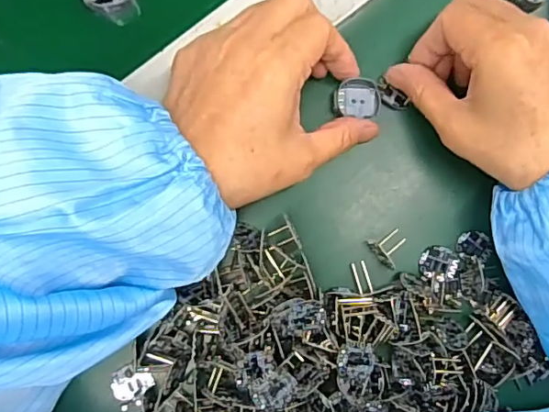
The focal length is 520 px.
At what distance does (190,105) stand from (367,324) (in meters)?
0.156

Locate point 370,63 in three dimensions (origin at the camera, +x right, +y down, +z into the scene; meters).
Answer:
(0.060, -0.084, 0.328)

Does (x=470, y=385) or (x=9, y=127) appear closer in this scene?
(x=9, y=127)

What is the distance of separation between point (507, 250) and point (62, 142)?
0.741 ft

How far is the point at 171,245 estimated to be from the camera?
261mm

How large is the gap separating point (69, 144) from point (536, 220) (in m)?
0.226

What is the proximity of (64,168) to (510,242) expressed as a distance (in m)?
0.222

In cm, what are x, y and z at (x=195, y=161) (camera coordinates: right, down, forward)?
(-3.6, -1.9, 26.5)

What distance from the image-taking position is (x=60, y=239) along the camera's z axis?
0.821ft

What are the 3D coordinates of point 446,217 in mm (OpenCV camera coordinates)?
(114, 9, 333)

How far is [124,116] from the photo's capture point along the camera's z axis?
0.261 meters

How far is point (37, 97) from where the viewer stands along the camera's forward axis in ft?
0.841

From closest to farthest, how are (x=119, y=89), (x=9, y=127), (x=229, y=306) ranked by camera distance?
(x=9, y=127) → (x=119, y=89) → (x=229, y=306)

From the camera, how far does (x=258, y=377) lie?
293 millimetres

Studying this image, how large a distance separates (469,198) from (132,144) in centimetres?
20.5

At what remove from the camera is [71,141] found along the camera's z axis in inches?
9.82

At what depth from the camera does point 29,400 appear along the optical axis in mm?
308

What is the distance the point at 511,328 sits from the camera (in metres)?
0.321

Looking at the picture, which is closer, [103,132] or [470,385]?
[103,132]

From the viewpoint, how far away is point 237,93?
271mm

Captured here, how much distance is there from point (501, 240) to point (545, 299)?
0.135 feet

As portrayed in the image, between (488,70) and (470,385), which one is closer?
(488,70)

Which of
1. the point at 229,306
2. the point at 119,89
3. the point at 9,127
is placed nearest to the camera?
the point at 9,127
